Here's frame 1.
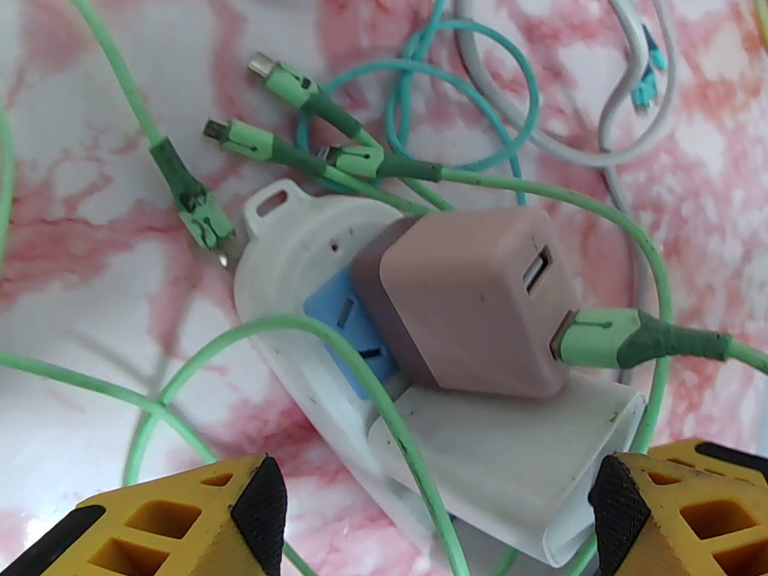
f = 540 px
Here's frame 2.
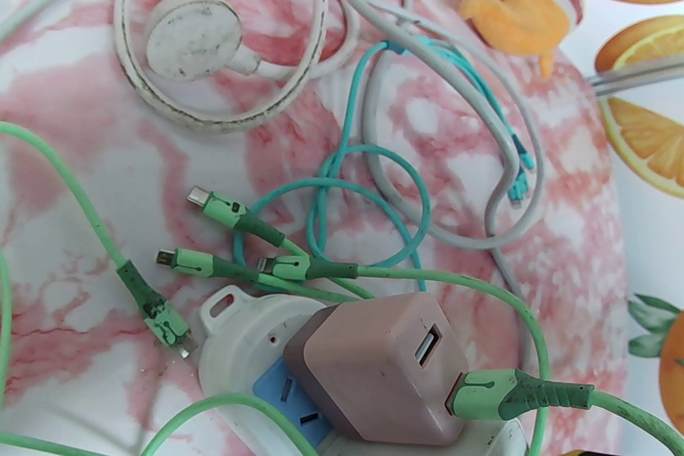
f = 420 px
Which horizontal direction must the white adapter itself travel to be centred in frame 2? right
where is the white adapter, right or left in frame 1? right
